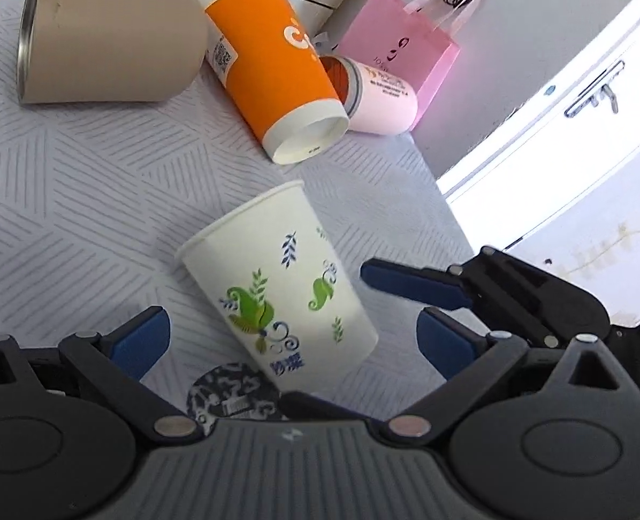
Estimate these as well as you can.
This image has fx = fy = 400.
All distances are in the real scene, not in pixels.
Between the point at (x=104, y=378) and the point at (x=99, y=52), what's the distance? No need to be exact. 6 inches
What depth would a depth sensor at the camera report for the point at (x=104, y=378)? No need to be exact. 3 inches
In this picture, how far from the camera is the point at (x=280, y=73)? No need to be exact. 9 inches
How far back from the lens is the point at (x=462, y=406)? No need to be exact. 3 inches
